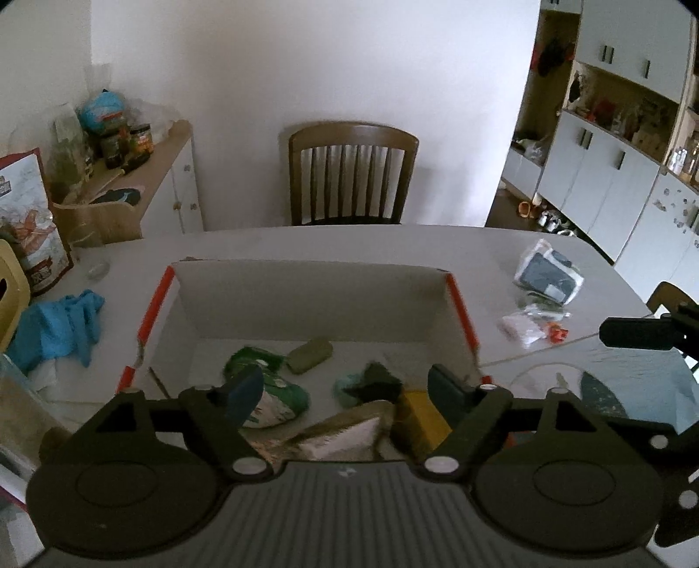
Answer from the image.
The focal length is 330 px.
The camera's distance to pixel (x=413, y=215) is greater than its distance to pixel (x=311, y=210) by 23.1cm.
Of the two, pixel (x=286, y=216) and pixel (x=537, y=477), the farther is pixel (x=286, y=216).
Pixel (x=490, y=105) sits deeper in the scene than pixel (x=280, y=96), by 15.1cm.
The distance from the camera to pixel (x=302, y=218) is 114.8cm.
The real-world distance between pixel (x=413, y=215) and pixel (x=537, y=477) is approximately 138.6cm.
The 3D distance between pixel (x=302, y=218) and pixel (x=286, y=216) comes to 10.0cm.
